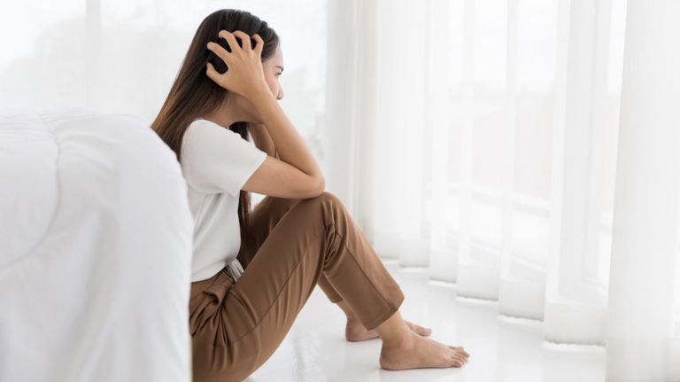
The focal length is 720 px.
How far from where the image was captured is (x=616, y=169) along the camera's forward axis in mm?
1602

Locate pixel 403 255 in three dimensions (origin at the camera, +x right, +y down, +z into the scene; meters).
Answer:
(0.25, 0.26, 2.91)

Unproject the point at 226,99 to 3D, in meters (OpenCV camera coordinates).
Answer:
(-0.24, -0.20, 1.56)

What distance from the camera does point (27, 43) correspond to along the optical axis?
3.43m

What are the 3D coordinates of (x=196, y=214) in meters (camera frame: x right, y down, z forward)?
(-0.29, 0.05, 1.46)

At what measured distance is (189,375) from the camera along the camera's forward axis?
2.95 ft

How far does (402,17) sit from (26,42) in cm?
180

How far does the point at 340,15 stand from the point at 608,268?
198 cm

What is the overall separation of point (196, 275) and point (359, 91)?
82.4 inches

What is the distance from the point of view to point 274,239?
1483 millimetres

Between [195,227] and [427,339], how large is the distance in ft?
2.18

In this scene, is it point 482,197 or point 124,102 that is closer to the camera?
point 482,197

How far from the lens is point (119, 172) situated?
884 mm

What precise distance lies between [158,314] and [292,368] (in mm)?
966

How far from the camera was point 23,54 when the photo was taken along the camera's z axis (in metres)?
3.44

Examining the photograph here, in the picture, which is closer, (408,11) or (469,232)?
(469,232)

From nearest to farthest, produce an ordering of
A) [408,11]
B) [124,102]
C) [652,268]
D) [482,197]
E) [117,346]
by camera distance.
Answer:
[117,346], [652,268], [482,197], [408,11], [124,102]

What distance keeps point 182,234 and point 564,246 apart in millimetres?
1310

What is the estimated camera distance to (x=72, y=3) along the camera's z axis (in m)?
3.45

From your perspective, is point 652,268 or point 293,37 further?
point 293,37

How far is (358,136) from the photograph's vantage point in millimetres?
3432

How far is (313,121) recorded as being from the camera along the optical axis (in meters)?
3.73

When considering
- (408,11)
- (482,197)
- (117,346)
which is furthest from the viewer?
(408,11)
